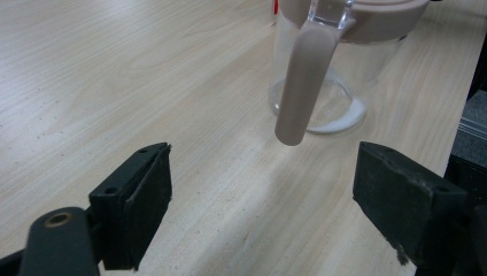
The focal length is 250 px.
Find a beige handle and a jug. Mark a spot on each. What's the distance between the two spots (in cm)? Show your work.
Beige handle: at (318, 37), depth ≈ 10.9 cm
Jug: at (340, 37), depth ≈ 11.2 cm
Offset across the image ≈ 1.1 cm
Depth offset = 11.2 - 10.9 = 0.3 cm
Straight-line distance = √(offset across the image² + depth offset²) = √(1.1² + 0.3²) = 1.1 cm
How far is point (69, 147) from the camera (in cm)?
17.8
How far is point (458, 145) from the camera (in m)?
0.89
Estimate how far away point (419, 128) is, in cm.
19.7
